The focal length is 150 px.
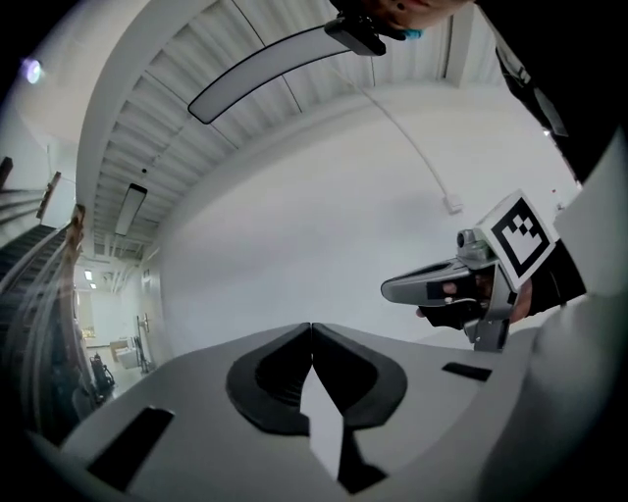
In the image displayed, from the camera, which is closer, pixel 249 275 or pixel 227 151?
pixel 249 275

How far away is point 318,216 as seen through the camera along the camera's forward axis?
79.5 centimetres

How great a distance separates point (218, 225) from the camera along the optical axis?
1.063m

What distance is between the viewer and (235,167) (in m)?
1.100

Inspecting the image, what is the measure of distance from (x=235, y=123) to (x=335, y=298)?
5.038 feet

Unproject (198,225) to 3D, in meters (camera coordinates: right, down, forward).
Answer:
(-1.060, -0.242, 1.162)

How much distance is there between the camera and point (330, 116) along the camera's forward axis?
2.822 feet

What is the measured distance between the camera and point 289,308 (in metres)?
0.792

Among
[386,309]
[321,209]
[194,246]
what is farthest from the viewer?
[194,246]

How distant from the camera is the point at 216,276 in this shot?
1003 millimetres

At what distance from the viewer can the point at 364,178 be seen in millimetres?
732

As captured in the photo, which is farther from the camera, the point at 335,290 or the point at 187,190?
the point at 187,190

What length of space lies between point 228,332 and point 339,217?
1096 mm

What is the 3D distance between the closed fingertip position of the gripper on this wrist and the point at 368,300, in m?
0.644

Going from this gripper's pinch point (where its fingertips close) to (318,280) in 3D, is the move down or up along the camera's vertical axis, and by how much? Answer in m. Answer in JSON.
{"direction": "down", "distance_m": 0.099}

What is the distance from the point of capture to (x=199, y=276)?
1071 millimetres

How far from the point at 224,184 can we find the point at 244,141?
467 millimetres

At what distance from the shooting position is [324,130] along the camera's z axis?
85.6 centimetres

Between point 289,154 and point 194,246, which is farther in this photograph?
point 194,246

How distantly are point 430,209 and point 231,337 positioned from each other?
57.95 inches

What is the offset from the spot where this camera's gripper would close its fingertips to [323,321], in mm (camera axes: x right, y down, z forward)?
(47, 309, 617)

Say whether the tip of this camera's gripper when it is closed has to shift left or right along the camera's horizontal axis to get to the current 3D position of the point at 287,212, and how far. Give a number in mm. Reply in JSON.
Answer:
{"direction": "left", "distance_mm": 157}

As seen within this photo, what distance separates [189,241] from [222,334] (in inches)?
36.33

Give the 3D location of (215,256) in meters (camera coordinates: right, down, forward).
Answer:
(-0.760, 0.035, 1.031)

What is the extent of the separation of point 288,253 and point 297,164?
592mm

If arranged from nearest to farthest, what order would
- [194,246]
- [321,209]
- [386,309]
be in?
[386,309], [321,209], [194,246]

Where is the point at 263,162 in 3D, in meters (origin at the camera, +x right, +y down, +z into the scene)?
(-0.375, -0.685, 0.991)
